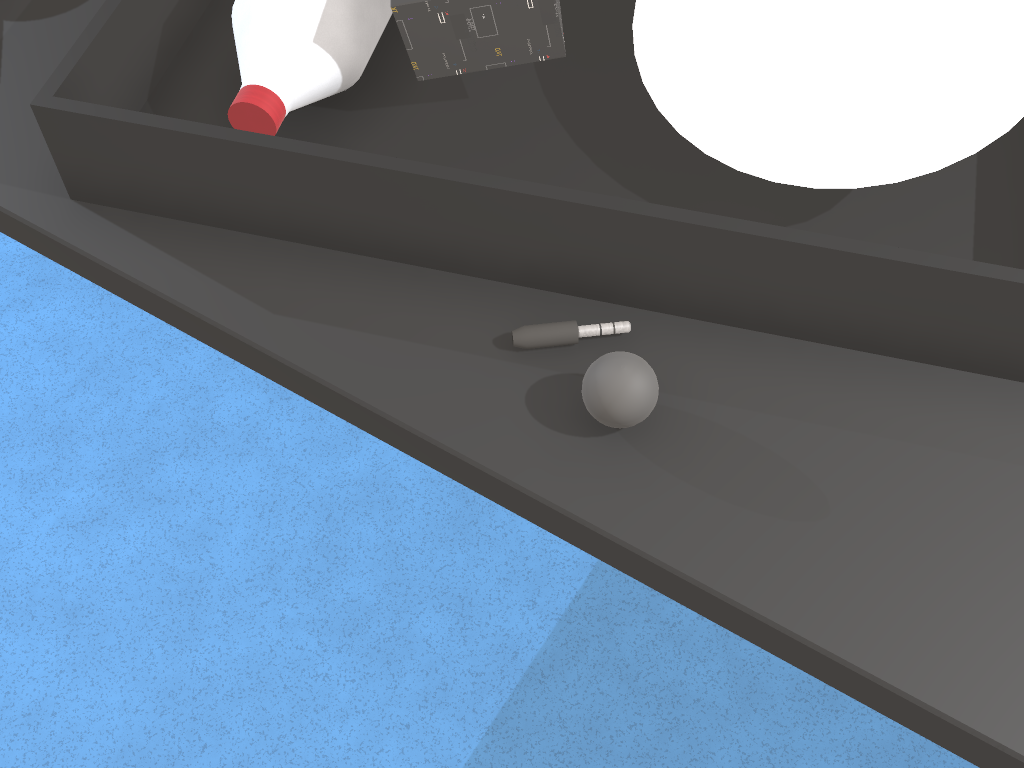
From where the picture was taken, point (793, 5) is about 72.0 centimetres away.
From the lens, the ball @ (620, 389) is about 60.0 centimetres away.
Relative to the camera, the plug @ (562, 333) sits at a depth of 65.2 centimetres.
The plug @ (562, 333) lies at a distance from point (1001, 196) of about 29.1 centimetres.
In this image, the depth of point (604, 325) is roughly 65.7 centimetres.
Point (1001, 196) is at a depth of 72.3 centimetres.
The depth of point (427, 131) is 75.9 centimetres.
